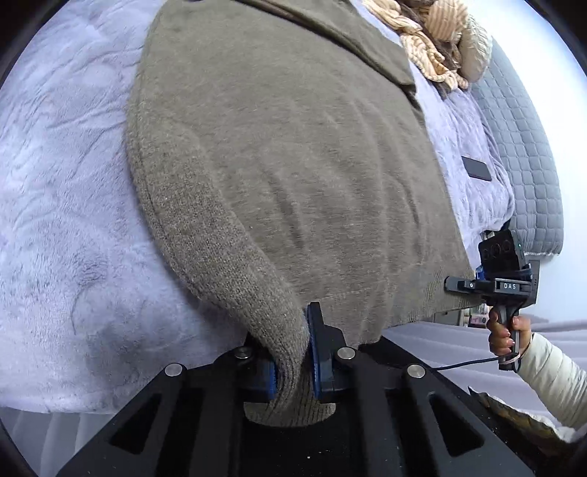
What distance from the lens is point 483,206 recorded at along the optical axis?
21.55 inches

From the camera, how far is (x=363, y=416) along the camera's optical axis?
4.6 cm

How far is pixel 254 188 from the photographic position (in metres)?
0.125

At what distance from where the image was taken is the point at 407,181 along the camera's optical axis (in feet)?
0.722

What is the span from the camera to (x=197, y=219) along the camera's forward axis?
0.100 meters

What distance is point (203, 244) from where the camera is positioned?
0.098 metres

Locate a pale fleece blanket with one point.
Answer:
(62, 205)

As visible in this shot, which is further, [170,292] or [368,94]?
[368,94]

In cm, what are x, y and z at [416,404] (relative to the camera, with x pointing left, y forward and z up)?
(-3.4, 4.6, -4.3)

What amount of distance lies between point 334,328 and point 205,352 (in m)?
0.066

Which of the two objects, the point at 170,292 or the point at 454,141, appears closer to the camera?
the point at 170,292

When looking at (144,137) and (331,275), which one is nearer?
(144,137)

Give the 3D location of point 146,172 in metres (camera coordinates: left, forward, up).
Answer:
(0.072, 0.089, 0.038)

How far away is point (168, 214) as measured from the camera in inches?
3.72

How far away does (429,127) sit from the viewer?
38.0cm

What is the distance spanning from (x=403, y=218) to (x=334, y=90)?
0.144m

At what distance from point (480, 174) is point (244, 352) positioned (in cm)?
94.7

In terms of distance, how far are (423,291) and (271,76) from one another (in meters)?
0.240
